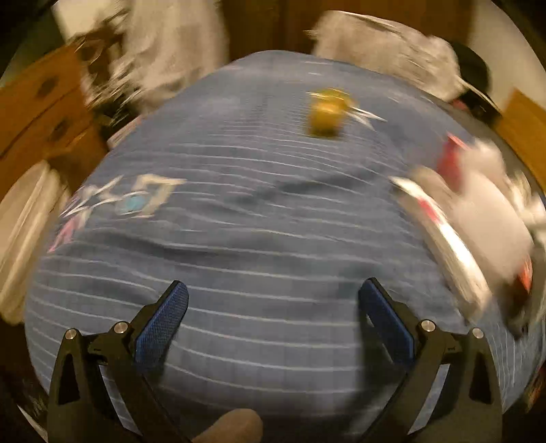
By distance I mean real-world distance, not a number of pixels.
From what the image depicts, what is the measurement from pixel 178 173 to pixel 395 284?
0.239m

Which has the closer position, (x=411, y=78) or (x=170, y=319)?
(x=170, y=319)

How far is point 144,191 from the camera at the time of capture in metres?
0.191

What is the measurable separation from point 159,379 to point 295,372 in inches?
3.39

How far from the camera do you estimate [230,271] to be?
142 millimetres

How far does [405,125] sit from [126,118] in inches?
46.07

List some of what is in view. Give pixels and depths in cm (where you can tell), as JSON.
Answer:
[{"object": "white bucket", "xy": [20, 234]}, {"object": "yellow wrapper", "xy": [327, 112], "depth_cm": 25.3}]

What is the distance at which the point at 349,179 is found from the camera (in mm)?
218

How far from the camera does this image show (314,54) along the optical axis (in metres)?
1.133

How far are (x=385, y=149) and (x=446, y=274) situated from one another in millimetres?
219

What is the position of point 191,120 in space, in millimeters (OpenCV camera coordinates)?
(-136, -175, 297)

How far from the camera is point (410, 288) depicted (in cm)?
14.0

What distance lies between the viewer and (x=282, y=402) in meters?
0.090

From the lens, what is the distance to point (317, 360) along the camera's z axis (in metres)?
0.109

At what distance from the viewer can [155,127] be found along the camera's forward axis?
0.942 ft

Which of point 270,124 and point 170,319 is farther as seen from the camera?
point 270,124

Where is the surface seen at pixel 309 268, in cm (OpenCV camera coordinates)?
(2.7, 3.1, 14.7)

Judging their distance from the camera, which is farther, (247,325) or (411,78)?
(411,78)
